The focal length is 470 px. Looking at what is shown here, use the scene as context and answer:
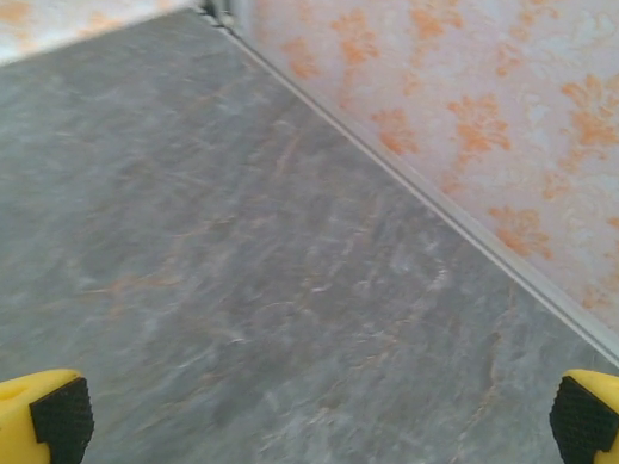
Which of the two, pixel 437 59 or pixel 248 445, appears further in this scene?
pixel 437 59

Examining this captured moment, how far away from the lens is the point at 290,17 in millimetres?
464

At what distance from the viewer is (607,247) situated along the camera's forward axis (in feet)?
1.024

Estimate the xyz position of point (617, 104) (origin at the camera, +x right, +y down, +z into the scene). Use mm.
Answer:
(179, -74, 262)

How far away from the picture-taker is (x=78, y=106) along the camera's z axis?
0.382 metres

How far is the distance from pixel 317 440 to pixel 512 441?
10.4 cm

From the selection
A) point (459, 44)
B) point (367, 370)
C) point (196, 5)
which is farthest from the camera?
point (196, 5)

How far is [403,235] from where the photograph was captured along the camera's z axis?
32.5 cm

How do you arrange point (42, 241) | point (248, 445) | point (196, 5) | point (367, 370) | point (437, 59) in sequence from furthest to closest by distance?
point (196, 5), point (437, 59), point (42, 241), point (367, 370), point (248, 445)

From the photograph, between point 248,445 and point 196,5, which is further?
point 196,5

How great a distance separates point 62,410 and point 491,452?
229mm

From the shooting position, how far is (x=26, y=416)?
77 mm

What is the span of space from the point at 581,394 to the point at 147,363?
23.1 centimetres

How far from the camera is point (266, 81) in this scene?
1.370 ft

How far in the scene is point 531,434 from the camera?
0.252 metres

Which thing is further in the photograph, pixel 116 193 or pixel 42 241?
pixel 116 193

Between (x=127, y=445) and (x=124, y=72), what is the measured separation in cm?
31.4

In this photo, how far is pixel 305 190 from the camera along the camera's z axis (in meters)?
0.345

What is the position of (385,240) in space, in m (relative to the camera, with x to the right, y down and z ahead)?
(0.053, 0.006, 0.322)

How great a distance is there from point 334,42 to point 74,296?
1.014 ft

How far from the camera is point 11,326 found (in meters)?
0.270

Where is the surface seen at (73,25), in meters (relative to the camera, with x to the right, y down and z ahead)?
(-0.233, -0.204, 0.455)

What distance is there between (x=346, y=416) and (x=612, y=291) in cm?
21.6
